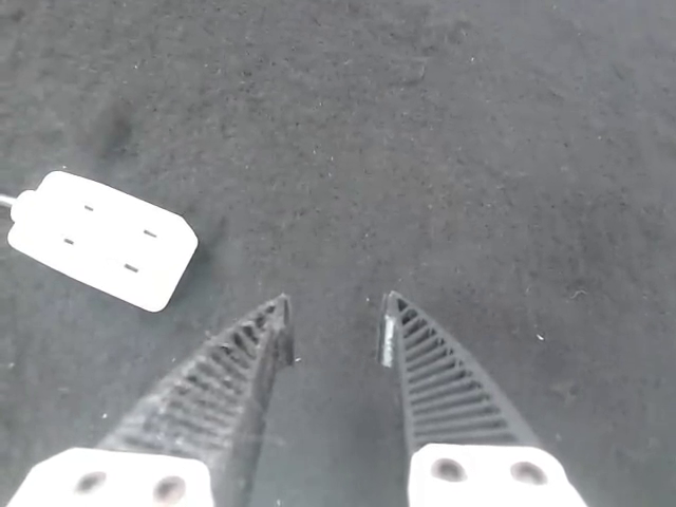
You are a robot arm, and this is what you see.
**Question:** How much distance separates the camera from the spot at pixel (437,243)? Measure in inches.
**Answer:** 7.0

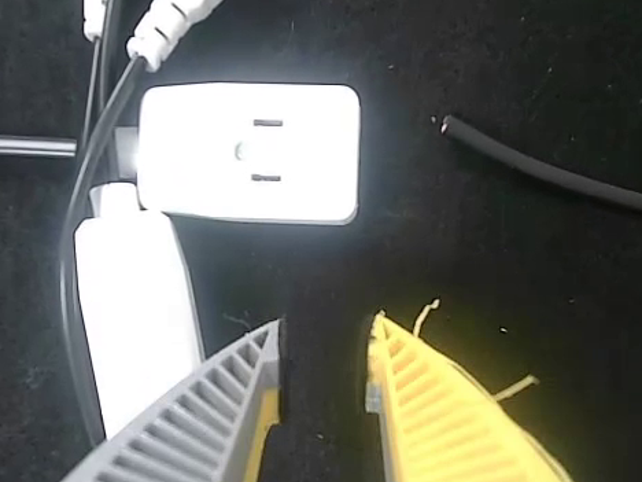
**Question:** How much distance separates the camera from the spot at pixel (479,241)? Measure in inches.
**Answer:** 6.3

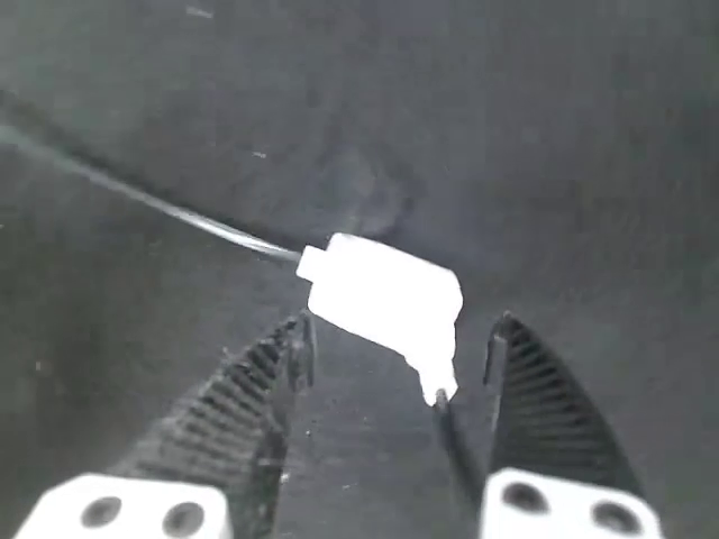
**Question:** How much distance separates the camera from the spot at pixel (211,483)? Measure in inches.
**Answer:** 3.2

